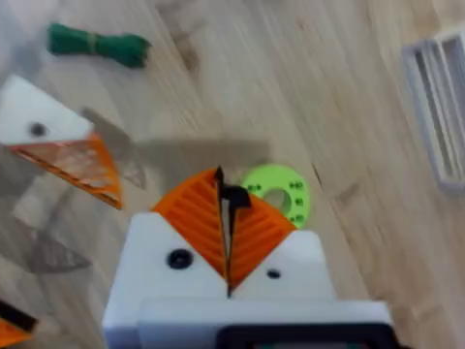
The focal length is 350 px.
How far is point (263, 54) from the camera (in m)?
0.413
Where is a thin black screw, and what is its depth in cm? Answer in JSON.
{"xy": [234, 198], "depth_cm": 18.0}
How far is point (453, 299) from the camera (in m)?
0.486
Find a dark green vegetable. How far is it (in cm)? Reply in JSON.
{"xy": [96, 44], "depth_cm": 35.9}
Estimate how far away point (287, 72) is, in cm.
42.0
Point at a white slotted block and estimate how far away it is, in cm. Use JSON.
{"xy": [463, 97], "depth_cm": 41.9}
